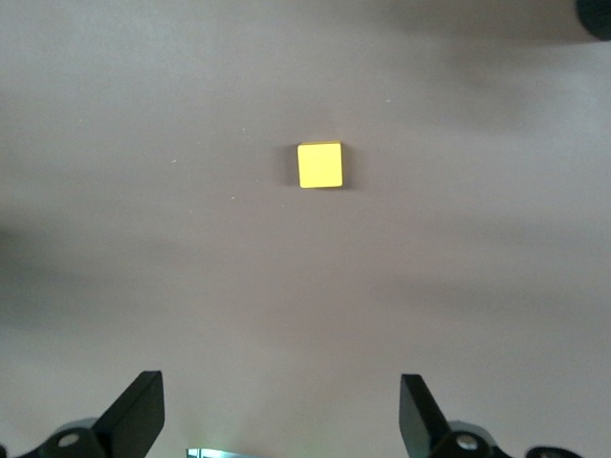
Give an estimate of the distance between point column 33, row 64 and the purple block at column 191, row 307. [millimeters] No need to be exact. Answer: This photo doesn't show any purple block.
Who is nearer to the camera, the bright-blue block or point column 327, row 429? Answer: I don't see the bright-blue block anywhere in the frame.
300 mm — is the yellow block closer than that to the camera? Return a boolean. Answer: false
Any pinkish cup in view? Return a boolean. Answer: false
